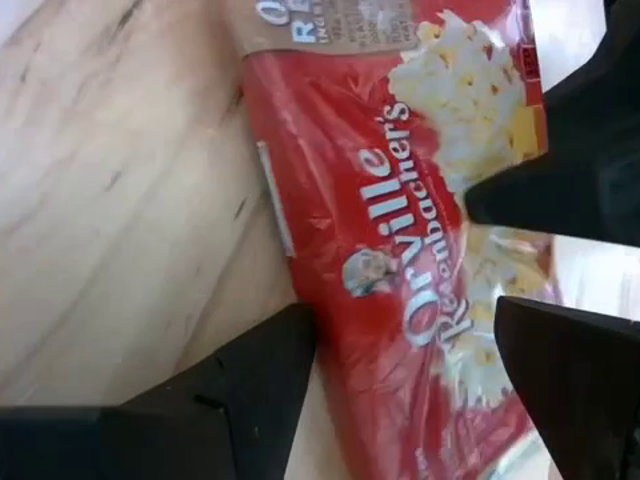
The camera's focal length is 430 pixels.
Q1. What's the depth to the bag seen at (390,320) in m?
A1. 0.095

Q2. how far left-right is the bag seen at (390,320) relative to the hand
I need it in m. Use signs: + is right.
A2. -0.003

